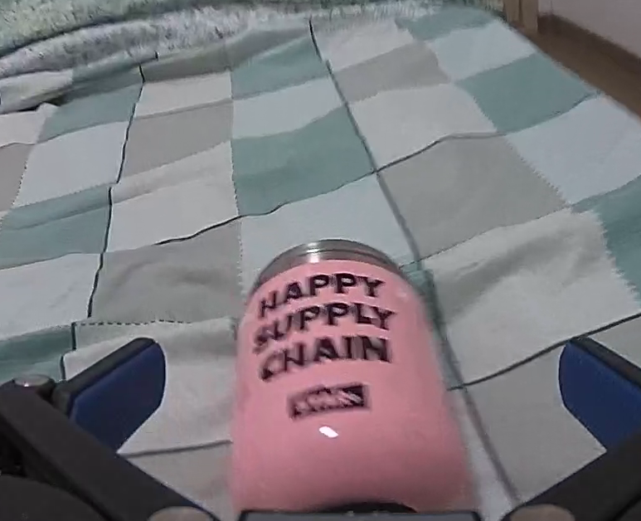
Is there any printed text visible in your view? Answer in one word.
Yes
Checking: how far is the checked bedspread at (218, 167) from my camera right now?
454 mm
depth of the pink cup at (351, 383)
191 mm
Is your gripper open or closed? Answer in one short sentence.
My gripper is open.
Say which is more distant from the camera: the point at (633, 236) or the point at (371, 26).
the point at (371, 26)
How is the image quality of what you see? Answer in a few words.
Slightly blurry and grainy
